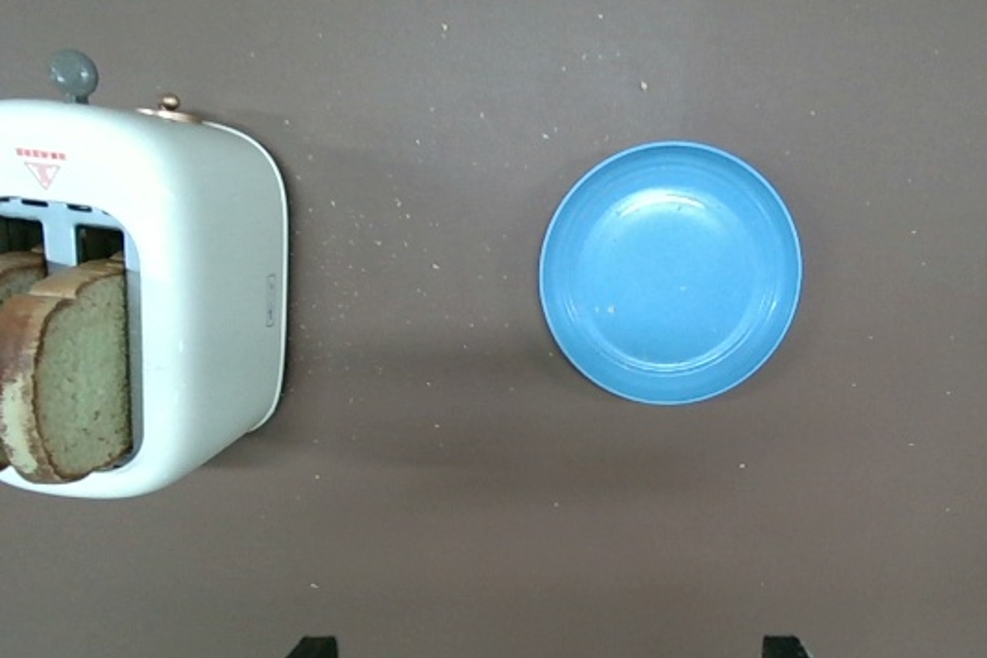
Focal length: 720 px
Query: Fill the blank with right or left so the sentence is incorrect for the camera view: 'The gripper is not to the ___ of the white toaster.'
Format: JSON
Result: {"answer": "right"}
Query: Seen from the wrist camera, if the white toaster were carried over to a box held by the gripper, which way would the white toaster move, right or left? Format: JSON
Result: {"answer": "right"}
